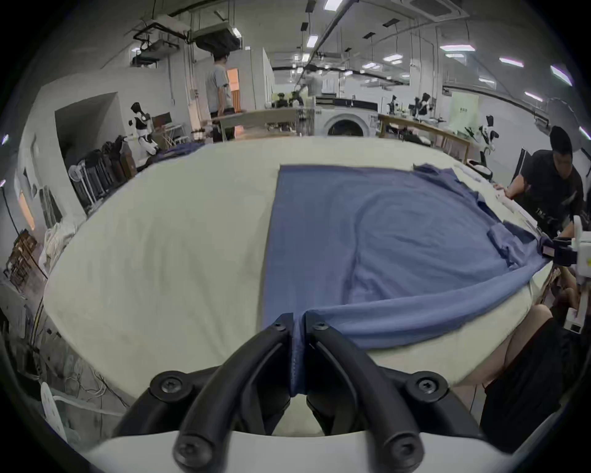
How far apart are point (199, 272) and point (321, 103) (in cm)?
152.5

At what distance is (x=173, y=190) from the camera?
39.7cm

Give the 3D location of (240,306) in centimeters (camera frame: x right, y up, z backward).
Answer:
(-5.8, -7.3, -17.0)

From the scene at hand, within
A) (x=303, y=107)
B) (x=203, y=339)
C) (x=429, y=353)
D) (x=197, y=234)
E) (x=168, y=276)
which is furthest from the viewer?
(x=303, y=107)

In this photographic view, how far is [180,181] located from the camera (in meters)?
0.439

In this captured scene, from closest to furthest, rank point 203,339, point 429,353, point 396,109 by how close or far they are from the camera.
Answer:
point 429,353, point 203,339, point 396,109

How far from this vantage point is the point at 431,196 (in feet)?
1.100

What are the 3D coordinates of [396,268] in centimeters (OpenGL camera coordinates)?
(12.6, -3.9, -19.5)

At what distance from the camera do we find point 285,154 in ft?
1.896

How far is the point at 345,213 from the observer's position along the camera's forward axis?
0.911ft

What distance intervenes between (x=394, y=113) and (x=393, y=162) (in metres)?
6.591

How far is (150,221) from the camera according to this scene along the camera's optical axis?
11.49 inches

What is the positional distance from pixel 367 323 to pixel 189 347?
6.52 inches

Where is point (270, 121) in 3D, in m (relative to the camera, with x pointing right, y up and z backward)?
(-0.234, 1.061, -1.381)

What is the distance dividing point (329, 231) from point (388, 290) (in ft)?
0.379

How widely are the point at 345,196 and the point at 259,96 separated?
6.288m

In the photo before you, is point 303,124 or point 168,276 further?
point 303,124

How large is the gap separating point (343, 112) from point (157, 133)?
13.684ft

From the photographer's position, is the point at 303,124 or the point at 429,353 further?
the point at 303,124

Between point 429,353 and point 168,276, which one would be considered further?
point 168,276

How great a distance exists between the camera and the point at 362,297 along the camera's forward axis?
172 mm

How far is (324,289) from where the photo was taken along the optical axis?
0.591 feet

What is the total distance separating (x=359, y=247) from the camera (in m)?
0.223
